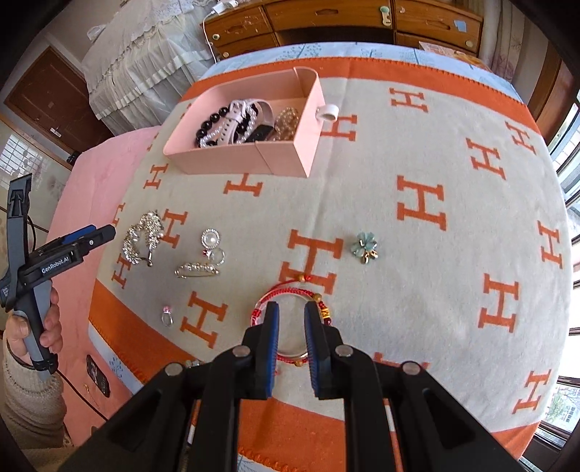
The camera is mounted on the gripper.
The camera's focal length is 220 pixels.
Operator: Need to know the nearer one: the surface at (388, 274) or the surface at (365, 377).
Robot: the surface at (365, 377)
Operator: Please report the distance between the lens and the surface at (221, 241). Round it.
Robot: It's 21 centimeters away.
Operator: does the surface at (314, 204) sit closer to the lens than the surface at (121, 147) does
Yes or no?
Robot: yes
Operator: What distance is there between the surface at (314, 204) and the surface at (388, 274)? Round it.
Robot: About 9 centimeters.
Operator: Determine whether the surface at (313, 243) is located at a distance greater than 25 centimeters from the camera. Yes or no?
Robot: no
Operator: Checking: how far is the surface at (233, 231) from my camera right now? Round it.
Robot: Its depth is about 21 centimeters.
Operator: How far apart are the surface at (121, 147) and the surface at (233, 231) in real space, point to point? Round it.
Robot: I'd say 90 centimeters.
